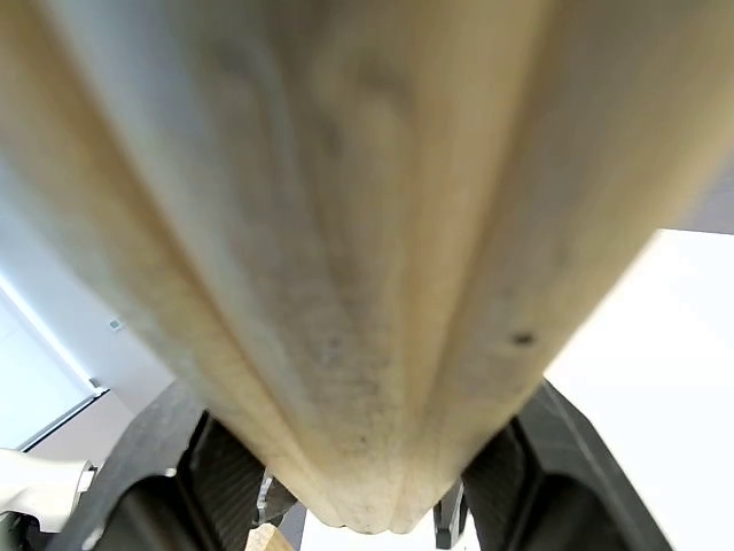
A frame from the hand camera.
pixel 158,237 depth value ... 1.6 inches
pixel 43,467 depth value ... 10.0 inches
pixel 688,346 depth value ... 14.4 inches
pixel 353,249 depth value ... 1.5 inches
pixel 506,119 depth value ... 1.3 inches
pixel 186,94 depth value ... 1.3 inches
